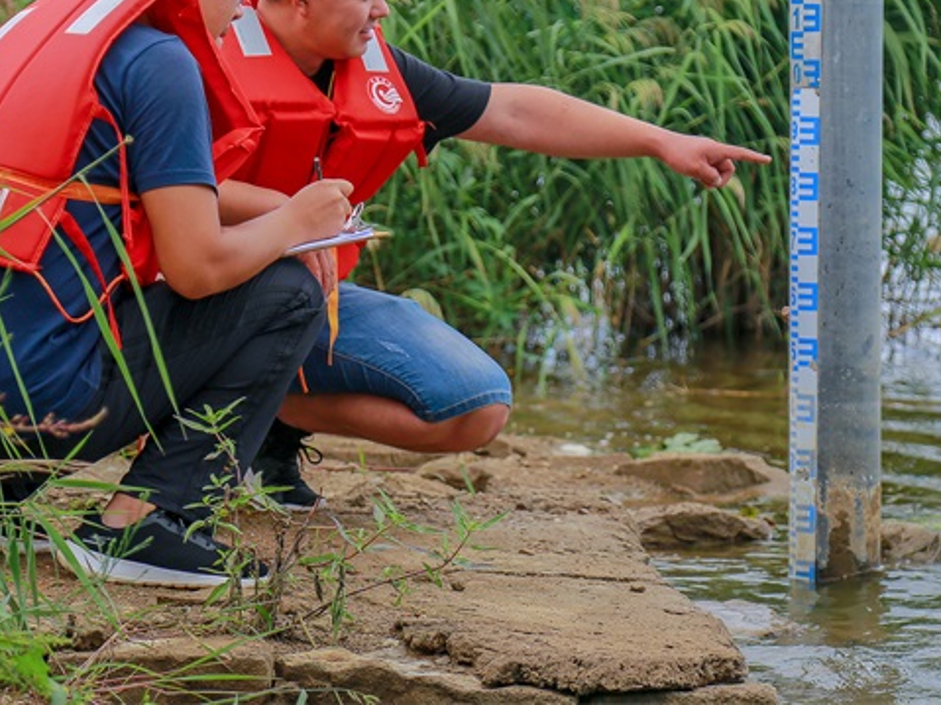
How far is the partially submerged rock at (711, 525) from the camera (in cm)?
496.1
